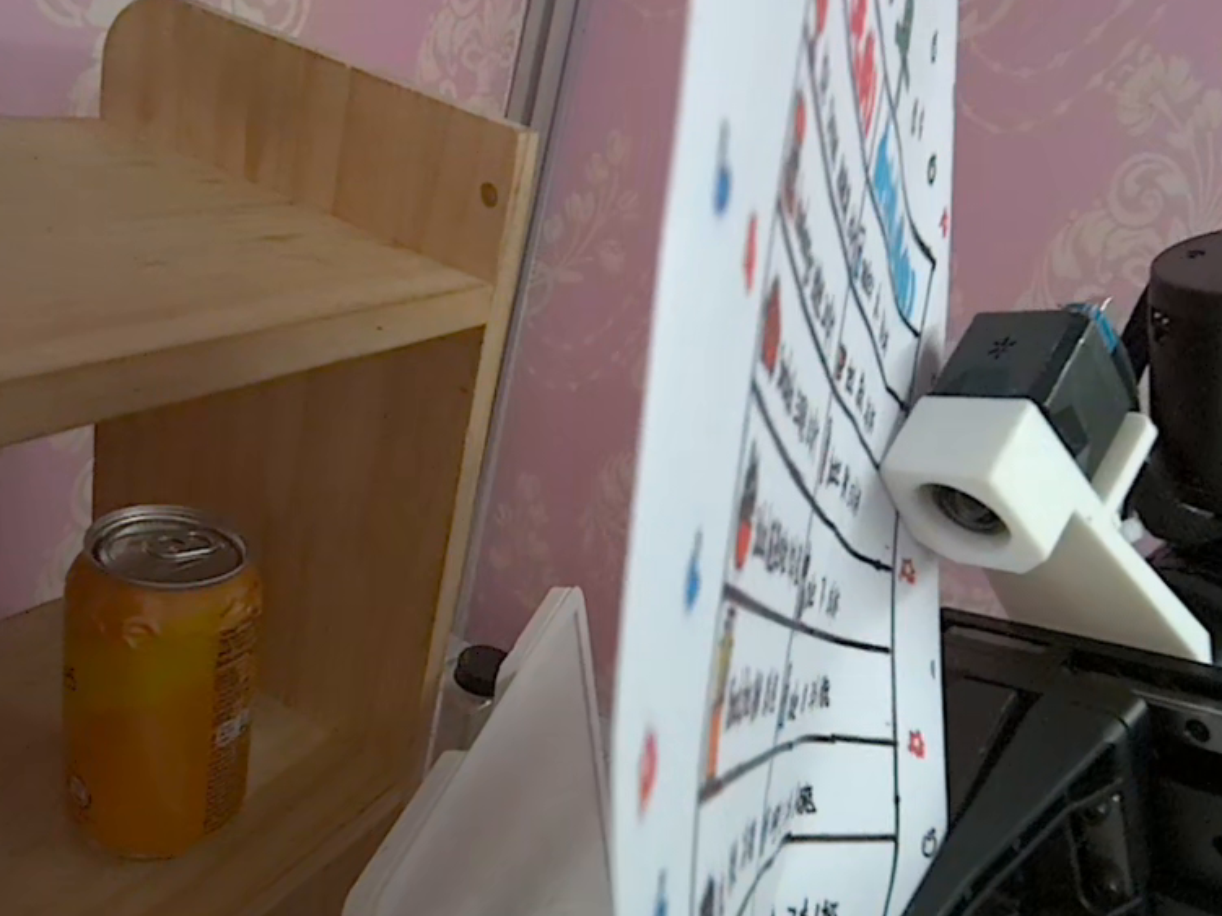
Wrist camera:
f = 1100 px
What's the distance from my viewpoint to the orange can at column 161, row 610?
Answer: About 367 mm.
